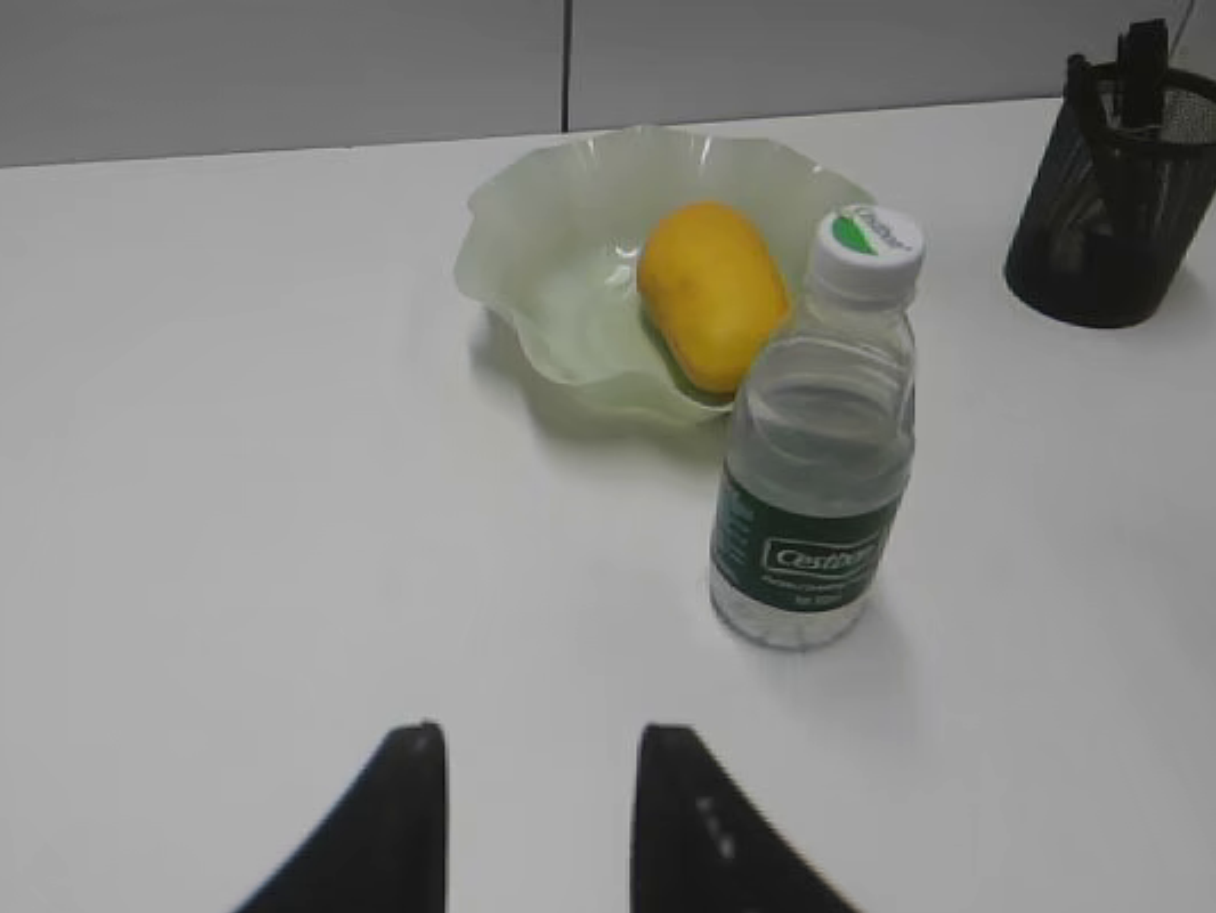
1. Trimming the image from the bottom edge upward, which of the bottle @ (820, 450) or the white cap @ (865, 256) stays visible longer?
the white cap
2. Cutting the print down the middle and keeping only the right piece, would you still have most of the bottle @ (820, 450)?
yes
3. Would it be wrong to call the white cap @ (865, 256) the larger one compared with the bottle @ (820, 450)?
yes
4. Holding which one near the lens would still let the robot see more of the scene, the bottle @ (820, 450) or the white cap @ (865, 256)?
the white cap
